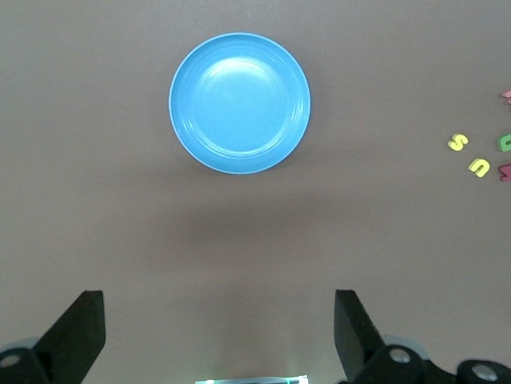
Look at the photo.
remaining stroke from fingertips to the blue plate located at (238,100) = 409 mm
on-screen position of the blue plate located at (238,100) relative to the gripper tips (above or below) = Above
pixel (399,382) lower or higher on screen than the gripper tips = Lower
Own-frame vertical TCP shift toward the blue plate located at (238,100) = Up
